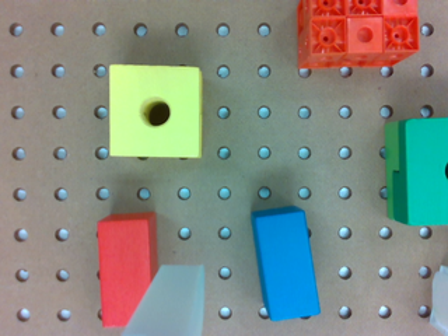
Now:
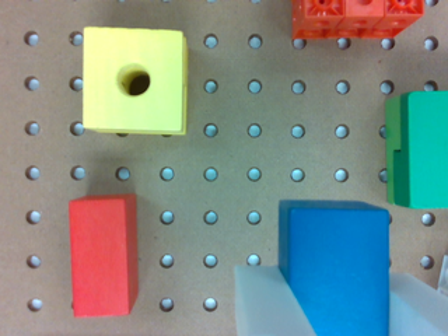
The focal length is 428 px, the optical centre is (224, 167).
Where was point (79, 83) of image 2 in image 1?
[102, 111]
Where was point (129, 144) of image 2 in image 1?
[149, 167]
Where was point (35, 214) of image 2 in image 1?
[63, 232]
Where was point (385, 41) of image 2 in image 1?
[384, 69]
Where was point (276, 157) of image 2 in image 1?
[284, 177]
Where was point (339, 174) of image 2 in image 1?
[343, 192]
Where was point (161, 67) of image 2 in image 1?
[180, 100]
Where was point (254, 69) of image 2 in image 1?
[263, 96]
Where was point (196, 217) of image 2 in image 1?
[211, 233]
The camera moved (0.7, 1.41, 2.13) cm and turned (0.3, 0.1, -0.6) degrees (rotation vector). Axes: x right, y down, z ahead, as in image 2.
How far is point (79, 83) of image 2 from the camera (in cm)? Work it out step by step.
Match in image 1: (102, 111)
Lens distortion: small
Without the rotation = (102, 111) rotated by (-0.3, -0.1, 0.6) degrees = (102, 112)
Parallax in y = 112 - 83 = 29 px
Pixels from centre = 112 - 167 = -55 px
Depth = (focal length * move down - pixels from centre * move ahead) / parallax = (428 * 1.41 - (-55) * 2.13) / 29 = (603.48 - (-117.15)) / 29 = 720.63 / 29 = 24.8 cm
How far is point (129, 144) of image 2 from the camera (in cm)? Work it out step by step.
Match in image 1: (149, 167)
Lens distortion: small
Without the rotation = (149, 167) rotated by (-0.3, -0.1, 0.6) degrees = (148, 168)
Parallax in y = 168 - 144 = 24 px
Pixels from centre = 168 - 167 = 1 px
Depth = (focal length * move down - pixels from centre * move ahead) / parallax = (428 * 1.41 - 1 * 2.13) / 24 = (603.48 - 2.13) / 24 = 601.35 / 24 = 25.1 cm
